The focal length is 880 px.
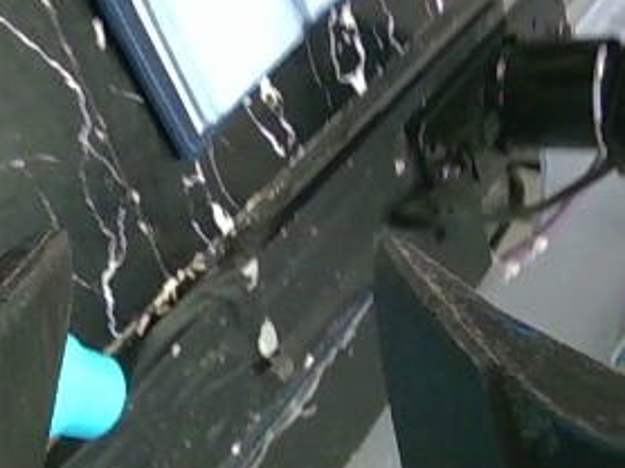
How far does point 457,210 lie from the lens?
46.9 cm

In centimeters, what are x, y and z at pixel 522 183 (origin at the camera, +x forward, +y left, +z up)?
(53.0, -12.3, 3.1)

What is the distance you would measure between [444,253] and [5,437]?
0.380 metres

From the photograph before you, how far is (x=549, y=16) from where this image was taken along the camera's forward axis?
0.551m

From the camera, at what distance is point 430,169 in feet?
1.457

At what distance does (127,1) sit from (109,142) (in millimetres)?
45

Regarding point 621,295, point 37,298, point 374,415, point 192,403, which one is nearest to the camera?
point 37,298

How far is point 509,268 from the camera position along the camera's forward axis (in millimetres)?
537

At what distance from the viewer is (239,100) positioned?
326 millimetres

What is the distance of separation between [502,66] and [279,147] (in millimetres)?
183

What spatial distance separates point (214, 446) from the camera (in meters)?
0.338

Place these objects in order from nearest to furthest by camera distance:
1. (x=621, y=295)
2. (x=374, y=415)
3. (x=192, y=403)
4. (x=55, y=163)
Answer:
(x=55, y=163) → (x=192, y=403) → (x=374, y=415) → (x=621, y=295)

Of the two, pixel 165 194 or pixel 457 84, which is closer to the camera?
pixel 165 194

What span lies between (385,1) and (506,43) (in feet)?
0.367

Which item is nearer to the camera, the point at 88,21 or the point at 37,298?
the point at 37,298

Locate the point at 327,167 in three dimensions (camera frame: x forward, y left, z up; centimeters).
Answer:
(38.3, -0.6, 2.9)

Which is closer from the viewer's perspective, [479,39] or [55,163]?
[55,163]

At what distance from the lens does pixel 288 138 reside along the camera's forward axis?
1.160 ft

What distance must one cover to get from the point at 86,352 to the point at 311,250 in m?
0.150

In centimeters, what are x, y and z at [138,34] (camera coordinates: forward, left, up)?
(27.4, 5.6, 6.4)

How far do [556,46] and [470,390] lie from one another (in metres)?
0.409

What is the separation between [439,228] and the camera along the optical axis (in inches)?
17.96

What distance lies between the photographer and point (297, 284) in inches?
14.73
